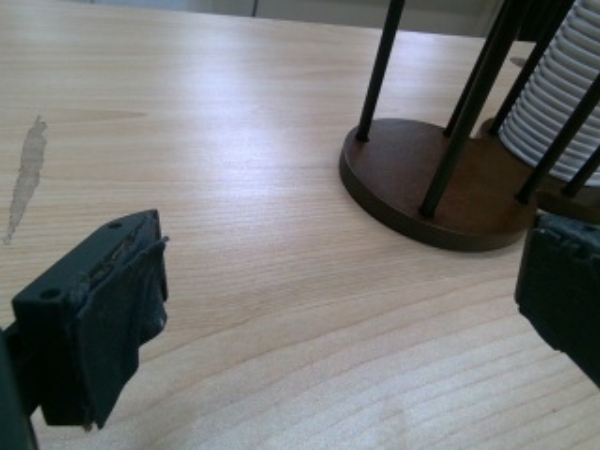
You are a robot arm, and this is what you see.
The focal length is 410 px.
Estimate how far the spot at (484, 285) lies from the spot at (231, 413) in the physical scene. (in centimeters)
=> Roughly 12.1 centimeters.
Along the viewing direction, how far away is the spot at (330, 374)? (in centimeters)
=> 13.3 centimeters or so.
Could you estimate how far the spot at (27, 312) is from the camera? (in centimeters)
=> Its depth is about 6.0 centimeters.
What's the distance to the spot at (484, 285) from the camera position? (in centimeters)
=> It's 17.8 centimeters away.
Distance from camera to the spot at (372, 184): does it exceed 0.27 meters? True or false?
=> false
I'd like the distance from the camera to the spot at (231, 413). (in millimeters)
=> About 118 millimeters.
